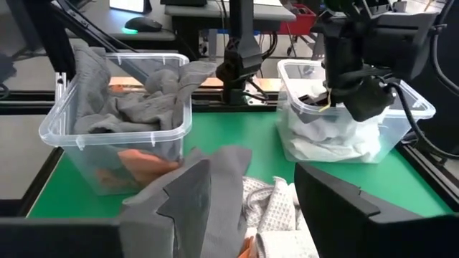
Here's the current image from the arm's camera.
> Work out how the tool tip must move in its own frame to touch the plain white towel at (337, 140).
right: 7.5 in, down: 4.8 in and forward: 12.5 in
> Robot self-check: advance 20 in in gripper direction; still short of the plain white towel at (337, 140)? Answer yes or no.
no
